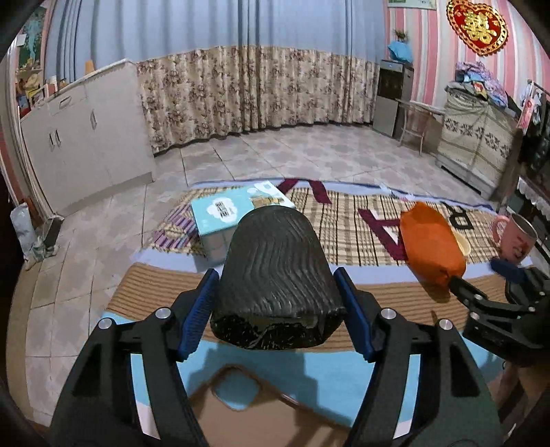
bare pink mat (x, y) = not found
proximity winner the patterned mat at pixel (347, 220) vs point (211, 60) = the patterned mat at pixel (347, 220)
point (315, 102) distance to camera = 7 feet
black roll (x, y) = (276, 271)
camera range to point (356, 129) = 8 feet
